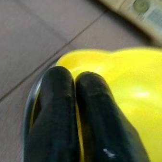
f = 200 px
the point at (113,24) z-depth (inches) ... 10.8
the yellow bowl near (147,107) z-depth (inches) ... 7.1
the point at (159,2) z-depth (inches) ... 9.1
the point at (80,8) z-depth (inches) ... 10.1
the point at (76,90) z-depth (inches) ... 3.8
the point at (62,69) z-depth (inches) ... 4.0
